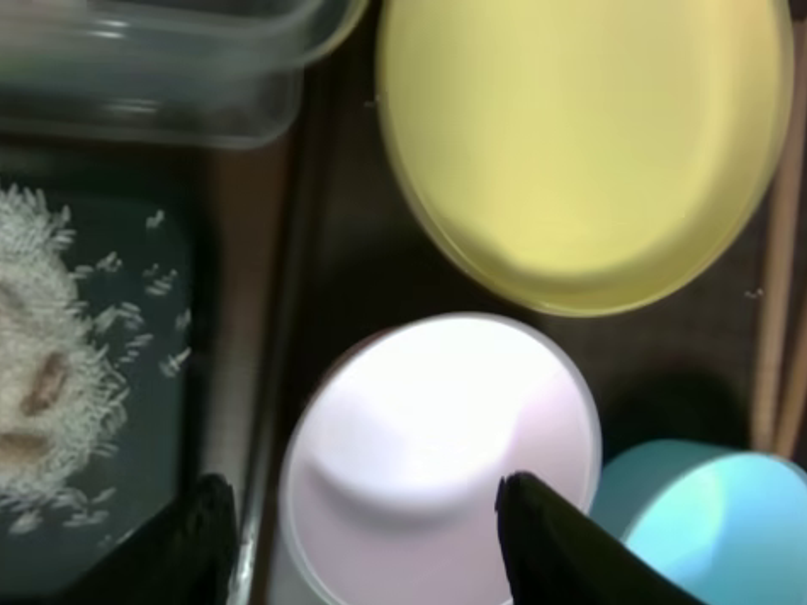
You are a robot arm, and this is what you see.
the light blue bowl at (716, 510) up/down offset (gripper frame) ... 15 cm down
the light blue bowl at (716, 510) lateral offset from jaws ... 18 cm right
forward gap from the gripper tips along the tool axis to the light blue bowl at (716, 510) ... 14 cm
